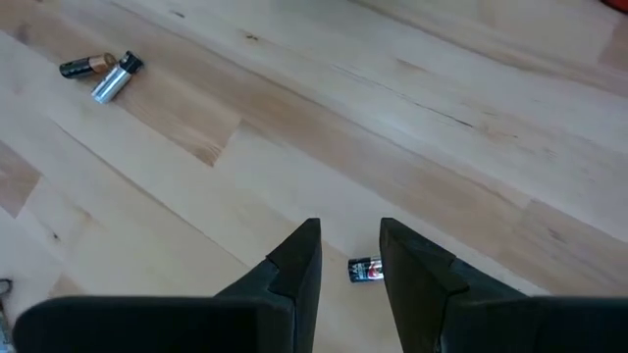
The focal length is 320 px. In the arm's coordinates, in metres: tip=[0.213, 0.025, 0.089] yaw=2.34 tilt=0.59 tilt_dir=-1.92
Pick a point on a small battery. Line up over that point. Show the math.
Small battery: pixel (365, 269)
Where the gripper would land: (379, 234)
Offset right in the picture ≈ -0.007 m
Offset up in the picture ≈ -0.021 m
Picture right, in the arm's axes = (cos(yaw), sin(yaw)) = (cos(2.34), sin(2.34)) = (-0.696, 0.718)
Picture up, in the arm's axes = (-sin(yaw), cos(yaw)) = (-0.718, -0.696)
Move = offset right * picture right + offset up * picture up = -0.007 * (-0.696, 0.718) + (-0.021) * (-0.718, -0.696) = (0.020, 0.010) m
Target = tip + move = (0.213, 0.025) + (0.020, 0.010) = (0.233, 0.035) m
Distance to move = sqrt(0.020^2 + 0.010^2) = 0.022 m
Already lined up (within 0.02 m)? 0.022 >= 0.02, so no
